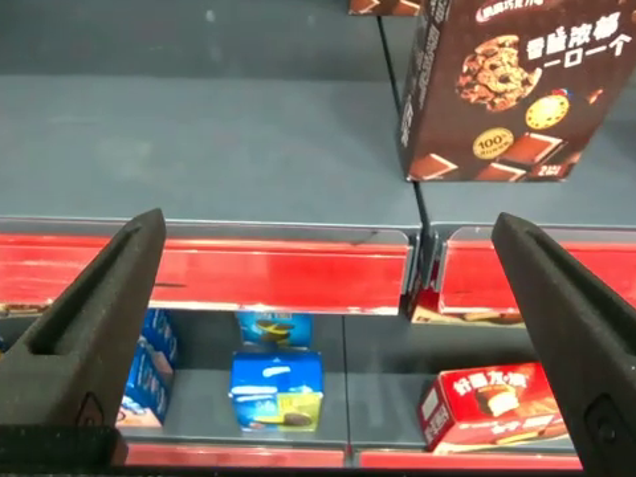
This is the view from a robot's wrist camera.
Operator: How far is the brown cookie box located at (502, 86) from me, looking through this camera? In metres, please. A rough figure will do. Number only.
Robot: 0.20
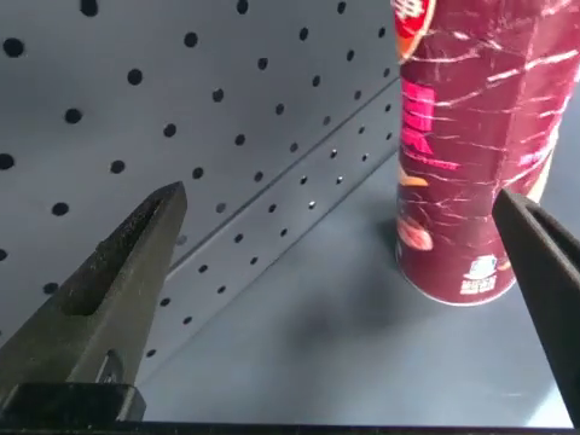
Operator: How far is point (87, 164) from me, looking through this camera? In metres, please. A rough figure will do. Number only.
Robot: 0.15
